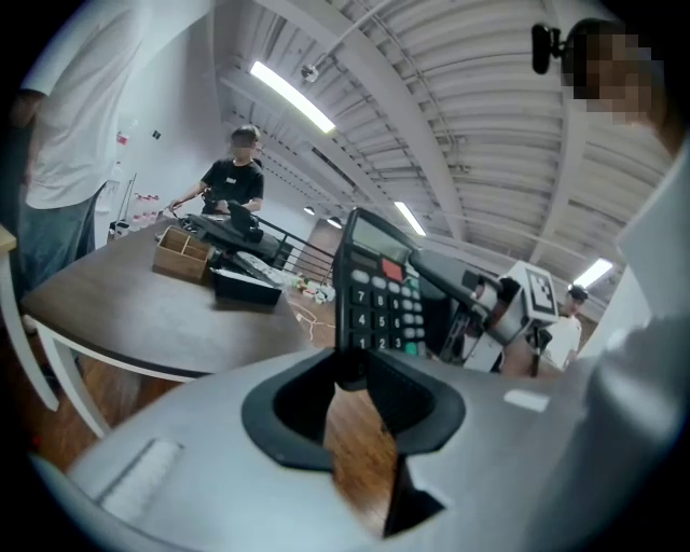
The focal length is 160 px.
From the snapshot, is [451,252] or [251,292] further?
[451,252]

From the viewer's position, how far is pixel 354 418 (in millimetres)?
1022

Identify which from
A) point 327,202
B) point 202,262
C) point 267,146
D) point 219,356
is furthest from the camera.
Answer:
point 327,202

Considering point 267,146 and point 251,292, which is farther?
point 267,146

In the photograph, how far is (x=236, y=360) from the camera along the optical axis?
32.2 cm

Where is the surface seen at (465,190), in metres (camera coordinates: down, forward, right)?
(-1.248, 2.028, 1.851)

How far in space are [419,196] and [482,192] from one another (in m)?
1.269

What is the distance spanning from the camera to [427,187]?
253.0cm

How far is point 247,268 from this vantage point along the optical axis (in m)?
0.633

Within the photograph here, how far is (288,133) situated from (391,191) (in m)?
2.606

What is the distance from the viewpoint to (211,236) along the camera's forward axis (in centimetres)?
54.4

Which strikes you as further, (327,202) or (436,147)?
(327,202)

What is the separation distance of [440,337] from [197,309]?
56.7cm

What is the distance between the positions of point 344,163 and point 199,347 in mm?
3434

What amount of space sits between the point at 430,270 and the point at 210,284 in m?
0.682

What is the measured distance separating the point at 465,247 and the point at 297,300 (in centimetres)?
364.2

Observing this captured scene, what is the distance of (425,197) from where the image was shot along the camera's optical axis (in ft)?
9.405

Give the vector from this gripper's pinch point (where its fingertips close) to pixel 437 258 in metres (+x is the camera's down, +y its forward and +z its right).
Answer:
(-0.067, 0.043, 0.086)

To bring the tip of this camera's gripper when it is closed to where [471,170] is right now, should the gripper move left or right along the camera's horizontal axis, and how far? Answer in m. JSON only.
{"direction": "right", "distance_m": 1.651}

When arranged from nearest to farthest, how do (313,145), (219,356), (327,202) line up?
(219,356) → (313,145) → (327,202)

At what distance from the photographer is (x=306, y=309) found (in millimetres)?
2733

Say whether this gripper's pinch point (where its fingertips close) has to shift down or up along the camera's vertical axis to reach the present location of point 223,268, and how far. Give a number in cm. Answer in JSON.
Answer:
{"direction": "up", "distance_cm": 6.1}

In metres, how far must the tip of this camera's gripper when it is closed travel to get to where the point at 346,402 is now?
1.502

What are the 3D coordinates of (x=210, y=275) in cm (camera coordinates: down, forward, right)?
(1.8, 54.6, -53.7)

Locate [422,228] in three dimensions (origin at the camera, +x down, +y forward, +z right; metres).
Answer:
(-0.857, 3.006, 1.529)

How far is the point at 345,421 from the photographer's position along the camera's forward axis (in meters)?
0.976

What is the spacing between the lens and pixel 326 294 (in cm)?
343.5
